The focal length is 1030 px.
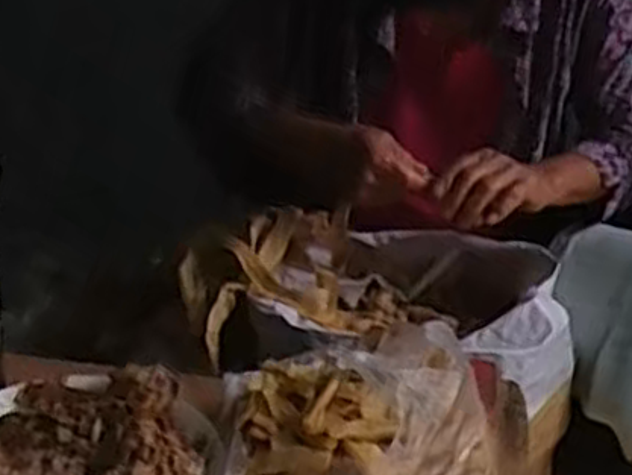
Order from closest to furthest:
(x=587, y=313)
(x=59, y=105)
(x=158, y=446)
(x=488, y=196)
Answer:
(x=158, y=446) → (x=488, y=196) → (x=587, y=313) → (x=59, y=105)

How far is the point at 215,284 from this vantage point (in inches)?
43.39

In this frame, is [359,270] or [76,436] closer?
[76,436]

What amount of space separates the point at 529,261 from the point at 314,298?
10.28 inches

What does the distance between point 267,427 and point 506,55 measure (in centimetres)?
55.1

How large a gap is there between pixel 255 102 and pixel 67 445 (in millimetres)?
475

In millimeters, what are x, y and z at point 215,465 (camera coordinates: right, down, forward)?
(-74, 169, 757)

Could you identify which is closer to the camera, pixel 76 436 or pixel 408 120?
pixel 76 436

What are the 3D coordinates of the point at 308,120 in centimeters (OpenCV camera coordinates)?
(-0.8, -12.4, 110.2)

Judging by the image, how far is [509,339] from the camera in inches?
40.46

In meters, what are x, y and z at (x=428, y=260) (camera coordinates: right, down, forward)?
(0.132, 0.027, 1.203)

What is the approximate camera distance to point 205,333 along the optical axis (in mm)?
1050

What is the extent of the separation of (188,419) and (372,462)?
6.17 inches

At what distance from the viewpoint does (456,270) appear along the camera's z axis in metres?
1.190

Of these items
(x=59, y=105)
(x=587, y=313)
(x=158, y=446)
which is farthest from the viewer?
(x=59, y=105)

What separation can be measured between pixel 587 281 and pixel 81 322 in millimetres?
897

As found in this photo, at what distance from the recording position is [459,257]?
1185mm

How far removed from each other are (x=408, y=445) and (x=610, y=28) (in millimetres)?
614

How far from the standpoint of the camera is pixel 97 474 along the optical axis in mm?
742

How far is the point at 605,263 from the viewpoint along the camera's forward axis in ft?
3.684

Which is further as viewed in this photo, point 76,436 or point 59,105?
point 59,105

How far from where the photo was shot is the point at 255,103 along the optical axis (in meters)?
1.111

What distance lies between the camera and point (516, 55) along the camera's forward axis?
3.706 feet
